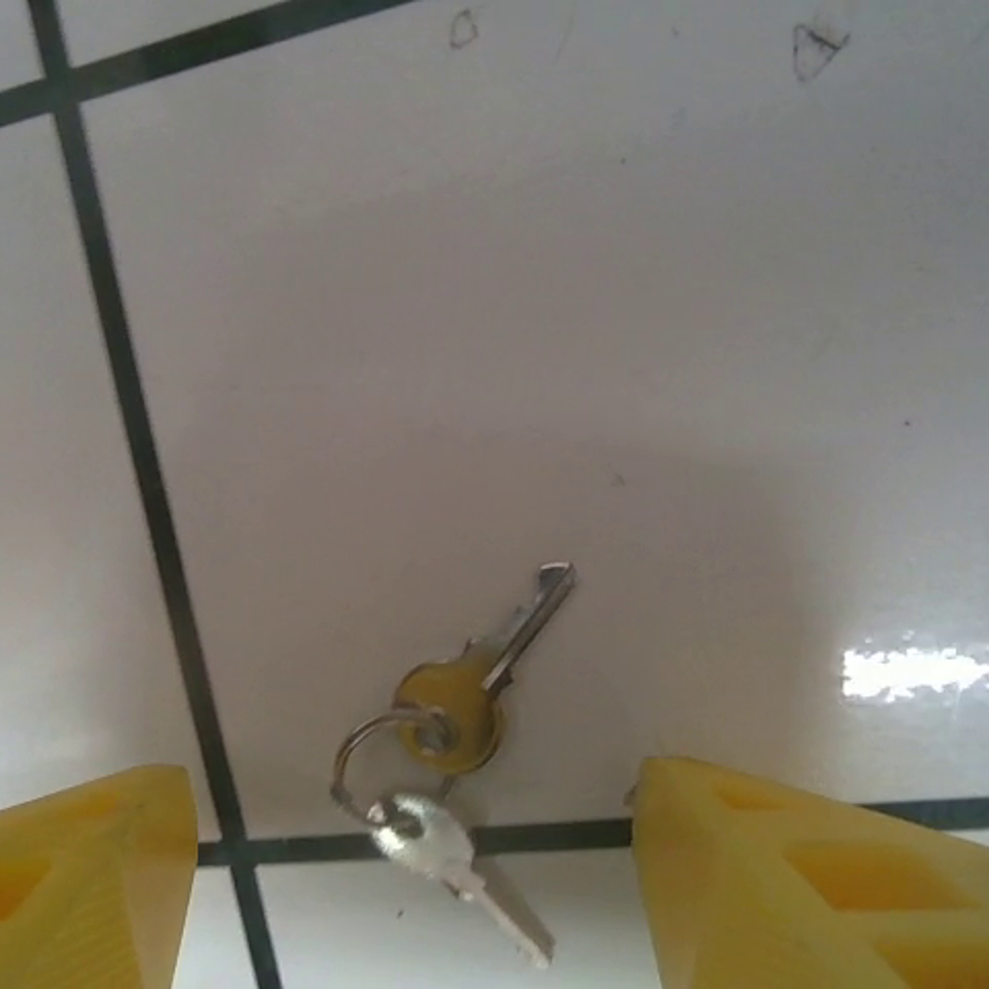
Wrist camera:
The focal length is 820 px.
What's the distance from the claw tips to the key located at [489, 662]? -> 0.018 m.
